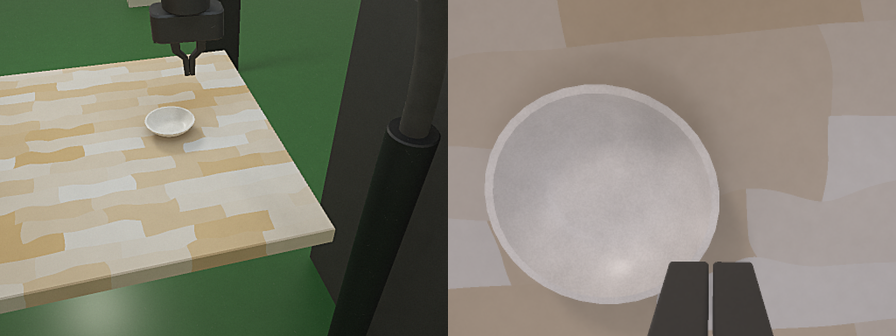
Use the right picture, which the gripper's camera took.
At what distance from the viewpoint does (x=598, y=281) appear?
199mm

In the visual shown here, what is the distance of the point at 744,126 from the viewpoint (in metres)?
0.191

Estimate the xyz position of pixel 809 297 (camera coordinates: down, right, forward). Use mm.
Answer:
(56, 60, 212)

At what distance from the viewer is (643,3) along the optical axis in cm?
17.9

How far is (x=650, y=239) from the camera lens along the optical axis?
202 millimetres

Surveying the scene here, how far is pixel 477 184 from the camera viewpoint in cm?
20.5

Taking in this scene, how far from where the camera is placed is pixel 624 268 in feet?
0.660

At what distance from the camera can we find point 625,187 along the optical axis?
0.197 metres

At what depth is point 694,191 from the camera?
18.9 centimetres

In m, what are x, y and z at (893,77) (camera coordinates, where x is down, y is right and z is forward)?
(-0.035, 0.084, 0.181)

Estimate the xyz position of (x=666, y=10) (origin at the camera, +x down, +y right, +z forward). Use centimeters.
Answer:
(-5.8, -0.2, 17.9)

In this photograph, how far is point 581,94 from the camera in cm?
17.1
